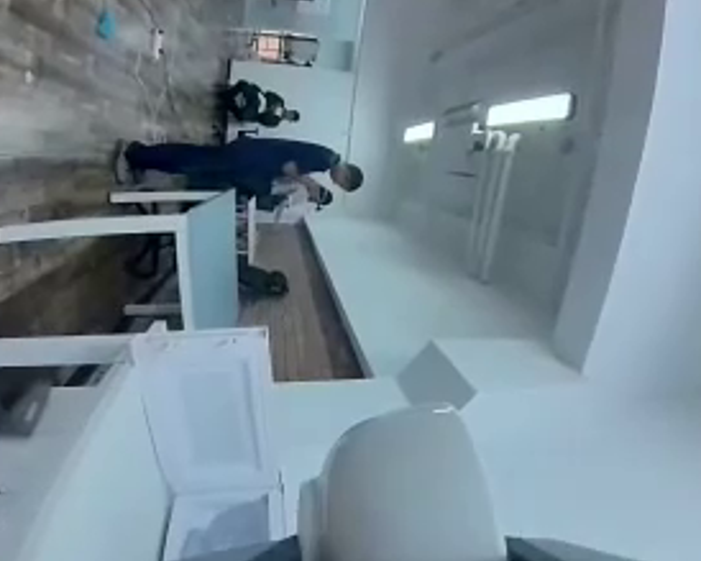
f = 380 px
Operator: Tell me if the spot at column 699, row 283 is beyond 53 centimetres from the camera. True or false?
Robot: true
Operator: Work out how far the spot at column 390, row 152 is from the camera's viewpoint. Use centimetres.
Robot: 566.7 centimetres
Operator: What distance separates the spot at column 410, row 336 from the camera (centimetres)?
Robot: 196.2 centimetres
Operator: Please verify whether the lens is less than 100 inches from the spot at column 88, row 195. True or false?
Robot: true
